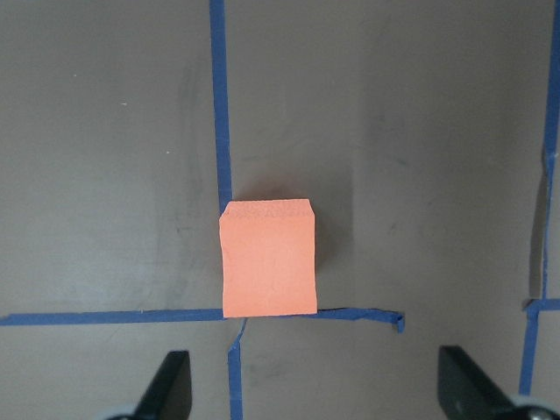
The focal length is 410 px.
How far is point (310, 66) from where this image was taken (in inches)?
11.14

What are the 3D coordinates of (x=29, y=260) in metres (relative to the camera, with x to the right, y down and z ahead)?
(-0.190, 0.038, 0.308)

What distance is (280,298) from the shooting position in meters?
0.255

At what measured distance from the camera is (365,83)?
0.285 meters

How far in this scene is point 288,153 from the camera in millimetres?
295

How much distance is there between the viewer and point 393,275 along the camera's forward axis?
12.34 inches

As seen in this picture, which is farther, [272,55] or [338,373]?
[338,373]

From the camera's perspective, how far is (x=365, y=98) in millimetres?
287

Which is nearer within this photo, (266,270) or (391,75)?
(266,270)

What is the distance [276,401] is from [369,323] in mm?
100

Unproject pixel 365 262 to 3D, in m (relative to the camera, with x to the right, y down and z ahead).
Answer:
(0.066, 0.040, 0.311)

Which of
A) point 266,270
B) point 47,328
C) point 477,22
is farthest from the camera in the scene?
point 47,328

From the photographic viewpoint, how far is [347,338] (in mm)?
324

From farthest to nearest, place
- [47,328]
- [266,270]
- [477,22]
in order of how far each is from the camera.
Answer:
[47,328] > [477,22] > [266,270]

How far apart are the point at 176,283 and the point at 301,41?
0.654ft

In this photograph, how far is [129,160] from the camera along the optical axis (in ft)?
0.966

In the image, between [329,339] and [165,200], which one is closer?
[165,200]

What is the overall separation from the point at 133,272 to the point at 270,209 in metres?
0.122

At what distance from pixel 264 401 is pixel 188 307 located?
10.1 centimetres

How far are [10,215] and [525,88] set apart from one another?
38.4 centimetres

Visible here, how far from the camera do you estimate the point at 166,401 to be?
0.380 feet

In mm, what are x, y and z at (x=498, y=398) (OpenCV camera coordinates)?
(59, 51, 110)

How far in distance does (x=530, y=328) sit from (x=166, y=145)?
0.316m
